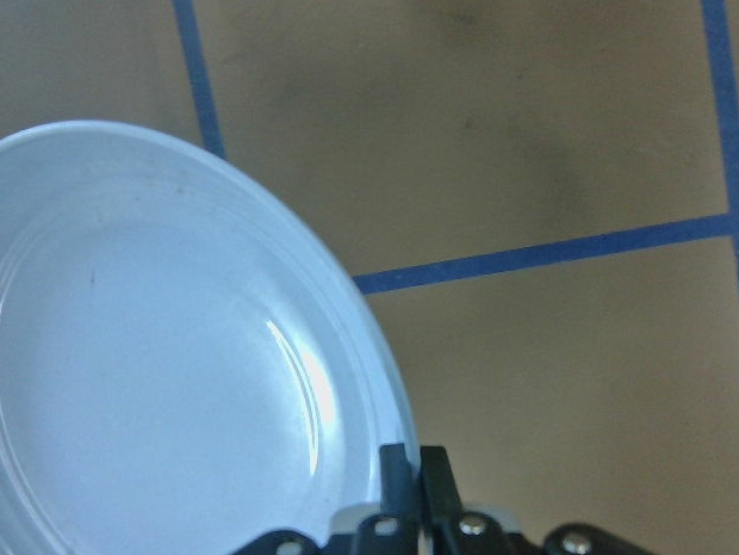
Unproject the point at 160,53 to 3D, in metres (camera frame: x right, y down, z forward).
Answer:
(-0.103, -0.110, 0.273)

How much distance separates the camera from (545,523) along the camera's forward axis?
277mm

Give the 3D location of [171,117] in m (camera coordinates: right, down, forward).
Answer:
(-0.099, -0.080, 0.276)

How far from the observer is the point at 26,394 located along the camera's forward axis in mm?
182

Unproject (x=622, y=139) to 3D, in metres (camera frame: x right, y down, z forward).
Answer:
(0.116, -0.063, 0.253)

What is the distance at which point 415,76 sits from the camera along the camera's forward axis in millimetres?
260

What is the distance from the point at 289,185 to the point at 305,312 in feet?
0.425

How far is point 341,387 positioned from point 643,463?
0.622 ft

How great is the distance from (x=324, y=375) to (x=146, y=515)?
0.078 metres

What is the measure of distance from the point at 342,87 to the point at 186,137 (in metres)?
0.082

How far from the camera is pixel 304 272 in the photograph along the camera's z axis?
0.155 m

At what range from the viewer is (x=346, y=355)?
154mm

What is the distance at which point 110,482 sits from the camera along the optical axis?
18.0cm

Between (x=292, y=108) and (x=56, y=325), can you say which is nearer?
(x=56, y=325)

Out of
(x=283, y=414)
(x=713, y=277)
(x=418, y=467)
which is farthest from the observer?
(x=713, y=277)

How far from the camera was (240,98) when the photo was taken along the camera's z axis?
0.271 meters

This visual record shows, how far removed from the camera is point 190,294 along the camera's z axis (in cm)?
16.8

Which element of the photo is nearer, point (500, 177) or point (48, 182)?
point (48, 182)

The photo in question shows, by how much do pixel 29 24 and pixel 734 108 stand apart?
0.340 m

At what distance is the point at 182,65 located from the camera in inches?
10.72

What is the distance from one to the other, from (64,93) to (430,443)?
0.842 ft

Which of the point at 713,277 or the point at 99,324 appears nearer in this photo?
the point at 99,324

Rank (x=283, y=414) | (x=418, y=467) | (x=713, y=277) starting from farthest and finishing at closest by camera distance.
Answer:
(x=713, y=277), (x=283, y=414), (x=418, y=467)
